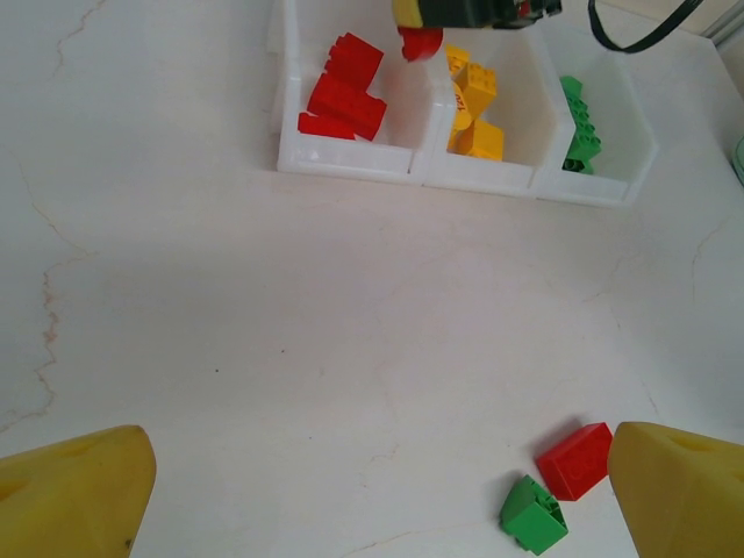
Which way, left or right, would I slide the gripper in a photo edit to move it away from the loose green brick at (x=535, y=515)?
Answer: left
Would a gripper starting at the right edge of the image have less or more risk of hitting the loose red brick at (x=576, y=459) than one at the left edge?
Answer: more
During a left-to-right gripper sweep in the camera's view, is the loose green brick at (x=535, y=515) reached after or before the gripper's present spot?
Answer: after
